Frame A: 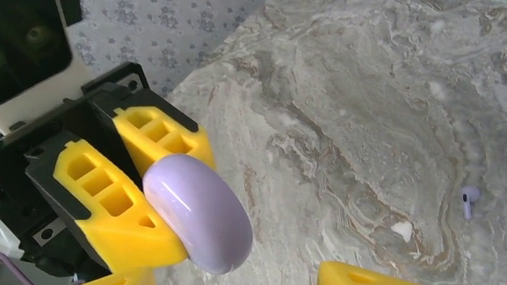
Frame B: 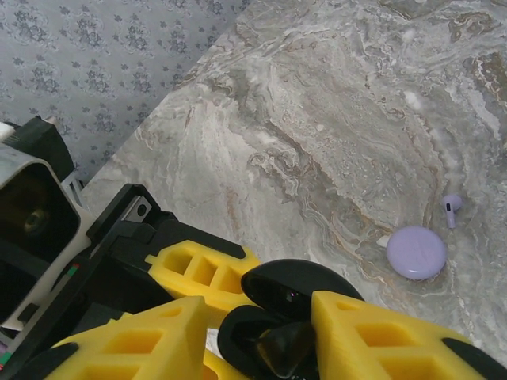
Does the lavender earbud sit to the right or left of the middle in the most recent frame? right
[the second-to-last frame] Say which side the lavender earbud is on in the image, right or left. right
